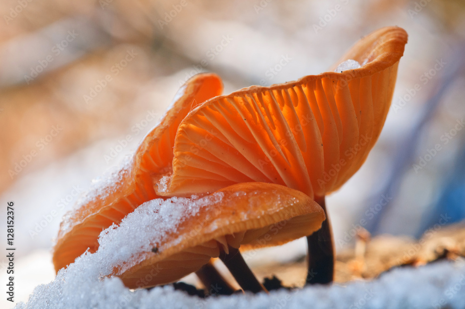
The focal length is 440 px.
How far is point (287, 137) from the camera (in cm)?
7.2
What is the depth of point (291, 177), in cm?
7.8
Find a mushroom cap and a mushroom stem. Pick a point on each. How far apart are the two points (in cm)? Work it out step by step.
Mushroom cap: at (290, 127), depth: about 7.3 cm
Mushroom stem: at (321, 252), depth: about 8.9 cm
Gap across the image: about 2.6 cm
Depth gap = 8.9 - 7.3 = 1.6 cm
Total distance = sqrt(gap across the image^2 + depth gap^2) = sqrt(2.6^2 + 1.6^2) = 3.1 cm
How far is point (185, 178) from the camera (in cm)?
7.3
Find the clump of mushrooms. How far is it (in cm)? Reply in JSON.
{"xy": [251, 161], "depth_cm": 7.5}
